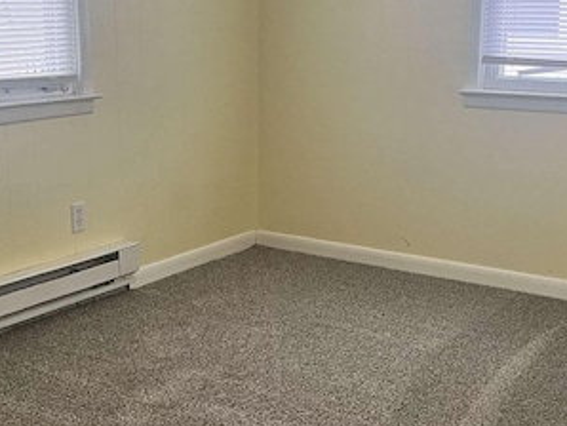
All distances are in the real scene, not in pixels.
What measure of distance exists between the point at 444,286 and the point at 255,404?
4.97 ft

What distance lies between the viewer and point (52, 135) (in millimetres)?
3583

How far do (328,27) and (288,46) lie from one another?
0.25 metres

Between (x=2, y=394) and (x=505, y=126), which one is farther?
(x=505, y=126)

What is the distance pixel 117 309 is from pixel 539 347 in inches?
66.0

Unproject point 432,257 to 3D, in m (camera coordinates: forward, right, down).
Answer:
(4.26, 0.70, 0.21)

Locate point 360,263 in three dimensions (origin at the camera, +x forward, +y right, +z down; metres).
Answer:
(4.44, 0.38, 0.25)

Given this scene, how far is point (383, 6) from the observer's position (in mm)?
4179

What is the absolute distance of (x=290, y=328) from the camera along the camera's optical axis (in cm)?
352

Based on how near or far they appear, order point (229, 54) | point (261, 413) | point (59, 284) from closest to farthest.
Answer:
point (261, 413) < point (59, 284) < point (229, 54)

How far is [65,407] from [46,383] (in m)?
0.22

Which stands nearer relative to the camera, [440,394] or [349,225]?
[440,394]

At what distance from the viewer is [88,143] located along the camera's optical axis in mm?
3747

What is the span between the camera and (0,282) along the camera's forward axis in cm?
338

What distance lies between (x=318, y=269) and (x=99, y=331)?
1250mm

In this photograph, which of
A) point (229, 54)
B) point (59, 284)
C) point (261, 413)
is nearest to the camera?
point (261, 413)

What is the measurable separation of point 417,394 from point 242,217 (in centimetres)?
198

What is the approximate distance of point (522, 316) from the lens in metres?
3.68

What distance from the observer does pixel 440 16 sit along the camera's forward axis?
4.03 m

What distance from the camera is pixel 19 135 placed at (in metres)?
3.46

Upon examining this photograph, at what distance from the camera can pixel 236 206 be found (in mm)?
4653

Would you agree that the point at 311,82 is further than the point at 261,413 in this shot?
Yes

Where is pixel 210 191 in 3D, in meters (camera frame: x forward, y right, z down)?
(4.45, -0.36, -0.11)
